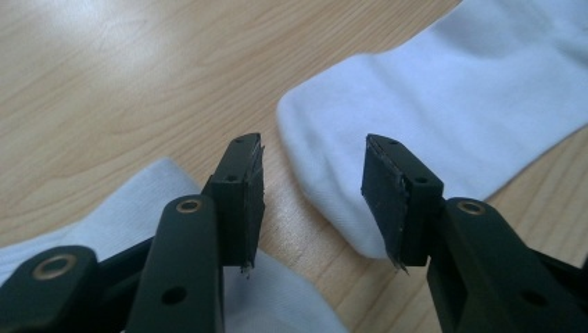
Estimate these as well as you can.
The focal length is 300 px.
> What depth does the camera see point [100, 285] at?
0.060 m.
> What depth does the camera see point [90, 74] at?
0.155 m.
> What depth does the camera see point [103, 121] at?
0.143 m.
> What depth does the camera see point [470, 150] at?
0.133 m.
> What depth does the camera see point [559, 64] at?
0.153 m.
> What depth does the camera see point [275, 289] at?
0.110 m.
